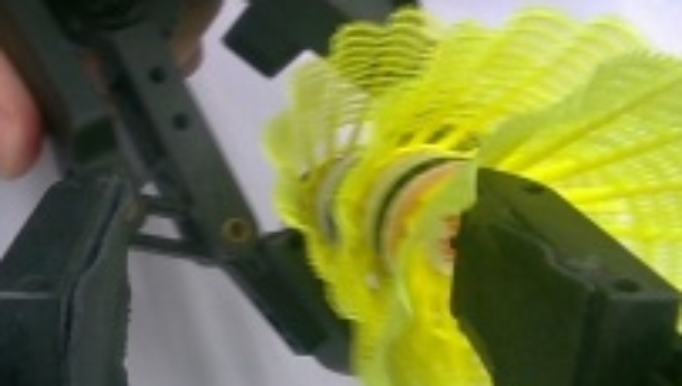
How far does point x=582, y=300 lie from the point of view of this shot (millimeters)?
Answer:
71 millimeters
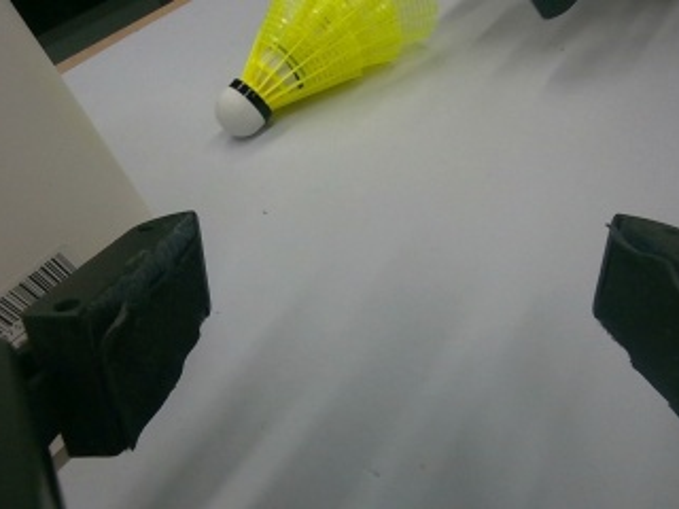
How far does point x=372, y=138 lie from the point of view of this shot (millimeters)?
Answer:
235 millimeters
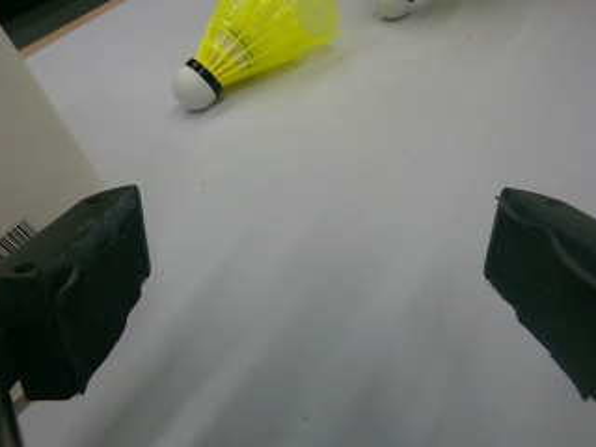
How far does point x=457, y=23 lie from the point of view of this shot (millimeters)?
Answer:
273 millimeters
